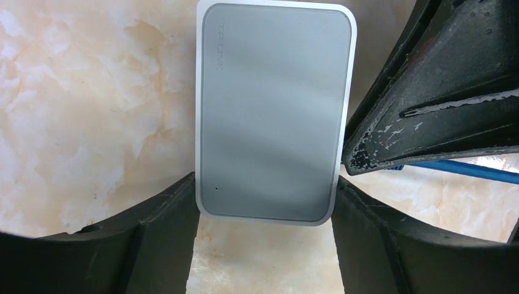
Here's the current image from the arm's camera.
how far do I still have to push forward to be even with the pale grey flat box located at x=275, y=116
[m]
Answer: 0.009 metres.
How far left/right must the TCP travel to sit in line with the pale grey flat box located at x=275, y=116 in m?
Answer: 0.005 metres right.
